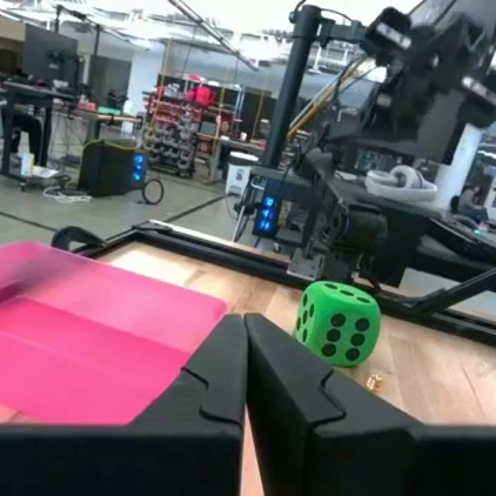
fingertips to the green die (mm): 422
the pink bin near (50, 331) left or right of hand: left
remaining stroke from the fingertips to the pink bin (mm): 310
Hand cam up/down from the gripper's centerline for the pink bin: down
